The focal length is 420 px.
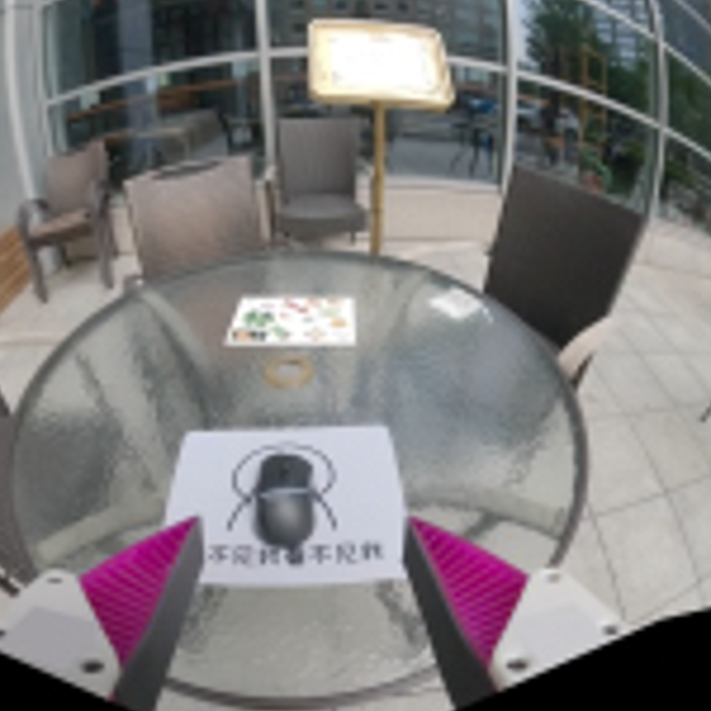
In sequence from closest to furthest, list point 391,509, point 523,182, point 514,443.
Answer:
point 391,509, point 514,443, point 523,182

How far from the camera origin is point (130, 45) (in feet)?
6.901

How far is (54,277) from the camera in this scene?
8.606ft

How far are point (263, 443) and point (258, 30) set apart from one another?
9.354ft

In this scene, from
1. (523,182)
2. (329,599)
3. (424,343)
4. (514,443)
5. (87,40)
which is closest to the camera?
(329,599)

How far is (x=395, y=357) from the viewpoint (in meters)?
0.654

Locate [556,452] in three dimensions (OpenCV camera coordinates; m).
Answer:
(0.279, 0.128, 0.506)

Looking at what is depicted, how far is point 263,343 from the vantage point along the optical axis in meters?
0.673

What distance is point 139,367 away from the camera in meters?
0.612

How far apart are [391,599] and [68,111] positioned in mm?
3848

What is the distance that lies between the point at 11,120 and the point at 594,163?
474.8 cm

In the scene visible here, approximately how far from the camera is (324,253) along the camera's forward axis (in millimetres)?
959

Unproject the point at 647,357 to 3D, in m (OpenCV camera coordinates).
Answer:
(1.789, 0.003, 2.028)

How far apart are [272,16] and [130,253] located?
2.142 meters

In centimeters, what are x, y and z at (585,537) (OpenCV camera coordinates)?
(82.9, 61.6, 117.1)

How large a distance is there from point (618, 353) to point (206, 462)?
2343mm

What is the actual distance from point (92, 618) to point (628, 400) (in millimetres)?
2214

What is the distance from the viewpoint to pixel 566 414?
1.850 feet

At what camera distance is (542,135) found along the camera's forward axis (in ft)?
9.123

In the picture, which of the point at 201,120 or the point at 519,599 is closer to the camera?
the point at 519,599

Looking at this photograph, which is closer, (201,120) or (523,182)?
(523,182)

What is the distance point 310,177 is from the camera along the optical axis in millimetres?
2549
